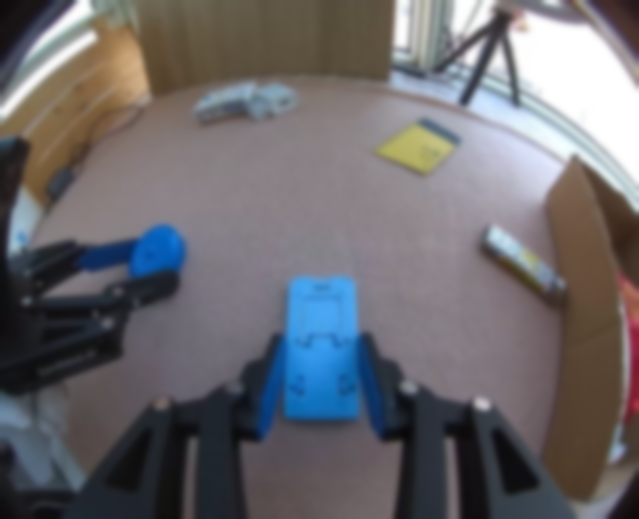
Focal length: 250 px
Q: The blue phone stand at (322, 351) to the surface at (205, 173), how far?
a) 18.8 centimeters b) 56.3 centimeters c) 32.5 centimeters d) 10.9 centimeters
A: a) 18.8 centimeters
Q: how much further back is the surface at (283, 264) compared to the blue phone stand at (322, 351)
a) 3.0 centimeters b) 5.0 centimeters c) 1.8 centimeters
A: a) 3.0 centimeters
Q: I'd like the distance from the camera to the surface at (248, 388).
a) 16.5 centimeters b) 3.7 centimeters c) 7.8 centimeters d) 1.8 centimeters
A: c) 7.8 centimeters
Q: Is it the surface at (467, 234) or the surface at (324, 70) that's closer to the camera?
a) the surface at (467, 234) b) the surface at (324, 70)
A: a) the surface at (467, 234)
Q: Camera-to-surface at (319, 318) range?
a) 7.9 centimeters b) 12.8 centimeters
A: b) 12.8 centimeters
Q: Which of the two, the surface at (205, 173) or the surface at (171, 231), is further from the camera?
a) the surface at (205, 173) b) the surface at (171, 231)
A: a) the surface at (205, 173)
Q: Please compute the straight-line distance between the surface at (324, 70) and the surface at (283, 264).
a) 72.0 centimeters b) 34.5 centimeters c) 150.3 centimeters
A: b) 34.5 centimeters
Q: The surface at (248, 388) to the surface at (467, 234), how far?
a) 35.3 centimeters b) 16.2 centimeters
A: b) 16.2 centimeters
